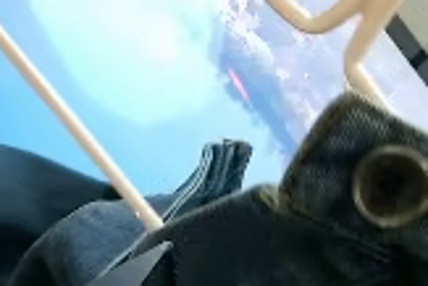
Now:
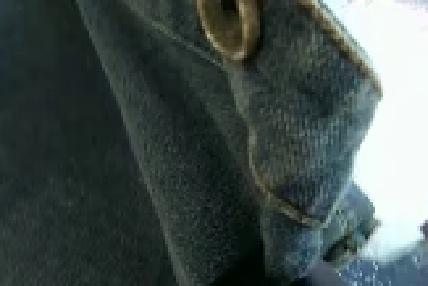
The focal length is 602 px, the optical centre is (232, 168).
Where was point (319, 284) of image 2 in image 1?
on the gripper
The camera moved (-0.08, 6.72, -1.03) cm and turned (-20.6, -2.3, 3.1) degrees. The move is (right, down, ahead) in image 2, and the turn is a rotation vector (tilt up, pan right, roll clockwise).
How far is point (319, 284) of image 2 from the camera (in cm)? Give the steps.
Match in image 1: it moves with the camera, so can't triangulate
Depth by eye ~ 13.7 cm
